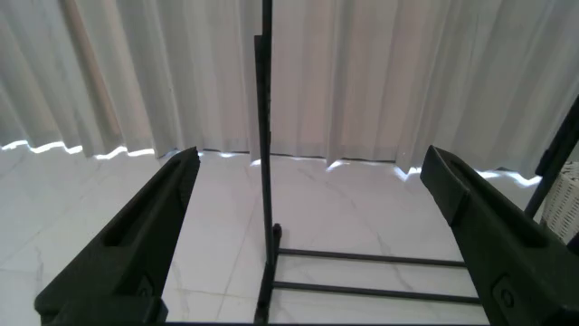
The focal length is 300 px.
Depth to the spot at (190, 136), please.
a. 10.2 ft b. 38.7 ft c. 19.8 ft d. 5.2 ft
d

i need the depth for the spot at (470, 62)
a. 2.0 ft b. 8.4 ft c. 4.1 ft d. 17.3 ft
c

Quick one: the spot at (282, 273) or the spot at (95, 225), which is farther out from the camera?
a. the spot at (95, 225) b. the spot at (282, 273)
a

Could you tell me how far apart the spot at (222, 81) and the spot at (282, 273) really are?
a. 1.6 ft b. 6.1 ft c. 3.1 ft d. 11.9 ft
c

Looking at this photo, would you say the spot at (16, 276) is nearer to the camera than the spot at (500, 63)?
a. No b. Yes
b

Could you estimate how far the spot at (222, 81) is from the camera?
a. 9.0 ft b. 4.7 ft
b

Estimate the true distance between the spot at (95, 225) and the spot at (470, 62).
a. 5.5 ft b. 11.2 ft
a

